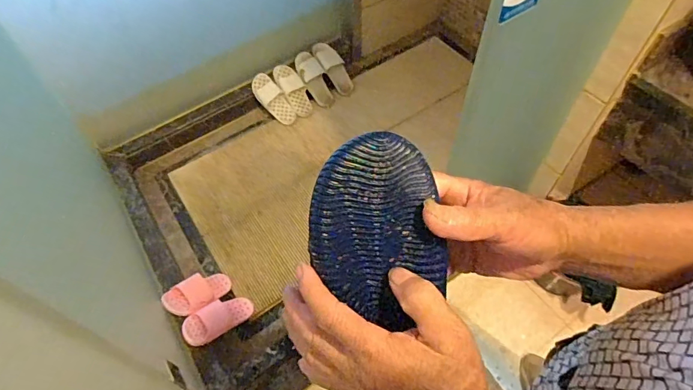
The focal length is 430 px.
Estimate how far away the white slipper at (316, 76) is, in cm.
190.2
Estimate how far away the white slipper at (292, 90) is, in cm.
187.3
